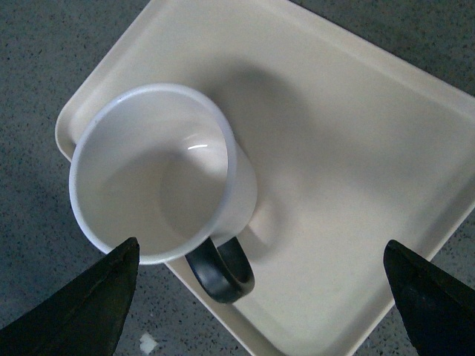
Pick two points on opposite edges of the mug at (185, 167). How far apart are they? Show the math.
Real size ≈ 8.4 cm
Edge pixels: (144, 264), (213, 103)
Apparent size = sqrt((213 - 144)^2 + (264 - 103)^2) = 175 px
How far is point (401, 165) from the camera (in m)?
0.202
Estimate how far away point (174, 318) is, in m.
0.214
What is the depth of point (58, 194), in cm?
26.2
